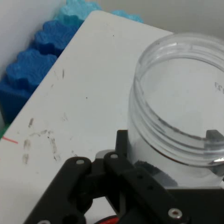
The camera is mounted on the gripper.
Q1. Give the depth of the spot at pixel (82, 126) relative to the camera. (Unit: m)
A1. Approximately 0.59 m.

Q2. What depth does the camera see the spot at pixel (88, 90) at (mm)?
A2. Its depth is about 652 mm.

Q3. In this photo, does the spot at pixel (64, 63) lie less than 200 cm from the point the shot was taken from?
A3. Yep.

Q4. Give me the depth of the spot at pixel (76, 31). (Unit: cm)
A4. About 87 cm from the camera.

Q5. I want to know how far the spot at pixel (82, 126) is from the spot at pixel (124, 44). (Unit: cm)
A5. About 29 cm apart.

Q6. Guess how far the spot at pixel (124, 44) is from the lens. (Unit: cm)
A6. Around 77 cm.

